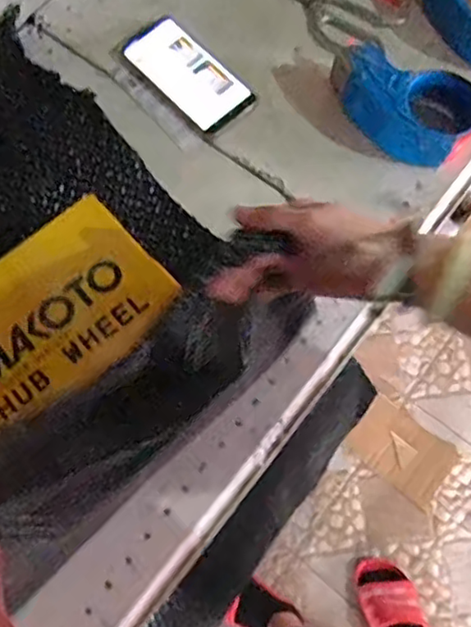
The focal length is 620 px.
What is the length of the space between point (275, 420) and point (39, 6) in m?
0.573

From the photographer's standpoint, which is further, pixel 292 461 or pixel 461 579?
pixel 461 579

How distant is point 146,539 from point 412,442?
0.921 m

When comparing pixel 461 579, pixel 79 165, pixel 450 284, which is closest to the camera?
pixel 450 284

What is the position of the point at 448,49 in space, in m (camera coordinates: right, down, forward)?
(0.246, -0.305, 0.718)

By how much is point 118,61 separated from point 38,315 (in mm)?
363

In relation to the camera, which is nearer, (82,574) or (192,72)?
(82,574)

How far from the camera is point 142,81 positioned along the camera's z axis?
70.5 centimetres

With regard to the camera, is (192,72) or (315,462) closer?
(192,72)

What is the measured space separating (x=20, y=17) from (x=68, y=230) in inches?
14.15

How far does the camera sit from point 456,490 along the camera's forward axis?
132.7 cm

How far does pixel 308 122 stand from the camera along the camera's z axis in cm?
69.1

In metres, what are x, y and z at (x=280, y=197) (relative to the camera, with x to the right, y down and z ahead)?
(0.048, -0.124, 0.662)

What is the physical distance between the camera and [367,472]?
4.348 ft

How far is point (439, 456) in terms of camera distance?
1346 millimetres

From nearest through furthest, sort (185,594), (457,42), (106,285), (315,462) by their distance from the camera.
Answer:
(106,285) → (457,42) → (185,594) → (315,462)

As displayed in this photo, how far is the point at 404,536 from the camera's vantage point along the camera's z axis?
128.6 centimetres

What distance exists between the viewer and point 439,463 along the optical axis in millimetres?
1344

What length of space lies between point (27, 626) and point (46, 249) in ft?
1.006

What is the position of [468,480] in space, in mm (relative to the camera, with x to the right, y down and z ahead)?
(487, 350, 1332)

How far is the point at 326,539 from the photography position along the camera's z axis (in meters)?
1.283

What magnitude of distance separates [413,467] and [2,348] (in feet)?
3.450

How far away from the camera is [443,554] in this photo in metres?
1.279
